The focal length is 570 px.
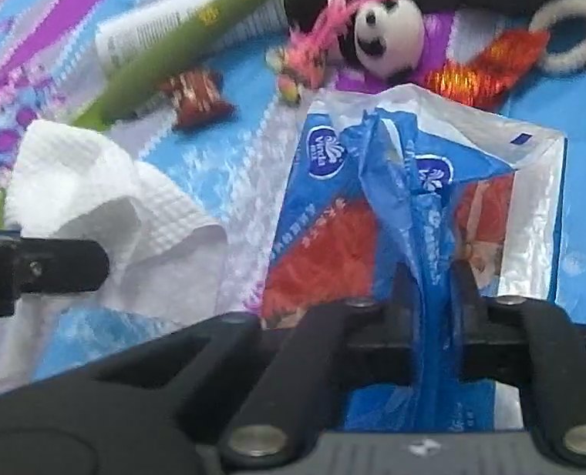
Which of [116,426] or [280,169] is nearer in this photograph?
[116,426]

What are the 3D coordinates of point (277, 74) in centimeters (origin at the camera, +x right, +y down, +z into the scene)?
(-1.4, -12.3, 42.6)

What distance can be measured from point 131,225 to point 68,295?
38 mm

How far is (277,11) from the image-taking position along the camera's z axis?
1.459 ft

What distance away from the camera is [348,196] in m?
0.17

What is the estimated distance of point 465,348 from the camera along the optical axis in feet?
0.30

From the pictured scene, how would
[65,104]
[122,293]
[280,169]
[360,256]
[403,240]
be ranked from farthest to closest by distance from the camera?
[65,104] → [280,169] → [122,293] → [360,256] → [403,240]

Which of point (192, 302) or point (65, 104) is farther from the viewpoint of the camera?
point (65, 104)

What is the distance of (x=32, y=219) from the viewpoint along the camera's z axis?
209 mm

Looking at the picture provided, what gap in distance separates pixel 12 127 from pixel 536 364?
19.33 inches

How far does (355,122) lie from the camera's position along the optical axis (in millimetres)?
173

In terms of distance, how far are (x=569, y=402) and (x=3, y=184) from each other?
0.42 meters

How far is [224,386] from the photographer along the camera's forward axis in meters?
0.08

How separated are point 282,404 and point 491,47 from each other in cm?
38.4

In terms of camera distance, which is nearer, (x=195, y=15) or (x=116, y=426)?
(x=116, y=426)

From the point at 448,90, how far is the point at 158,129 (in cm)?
21.3

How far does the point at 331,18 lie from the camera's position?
14.89 inches

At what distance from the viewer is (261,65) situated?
1.444ft

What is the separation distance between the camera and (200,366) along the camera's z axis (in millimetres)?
80

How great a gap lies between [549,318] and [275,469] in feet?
0.18

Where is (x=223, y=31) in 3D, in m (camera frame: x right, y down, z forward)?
(-0.059, -0.158, 0.429)

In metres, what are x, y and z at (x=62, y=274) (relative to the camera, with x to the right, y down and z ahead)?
(-0.075, 0.014, 0.175)

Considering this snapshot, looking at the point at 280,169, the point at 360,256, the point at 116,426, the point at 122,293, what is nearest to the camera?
the point at 116,426
